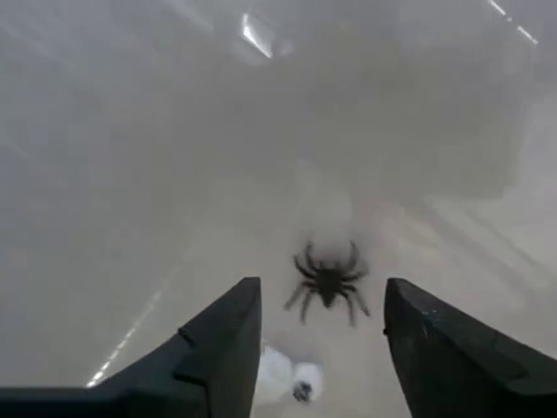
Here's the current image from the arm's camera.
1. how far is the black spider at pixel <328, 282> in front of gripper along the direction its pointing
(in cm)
about 3.1 cm
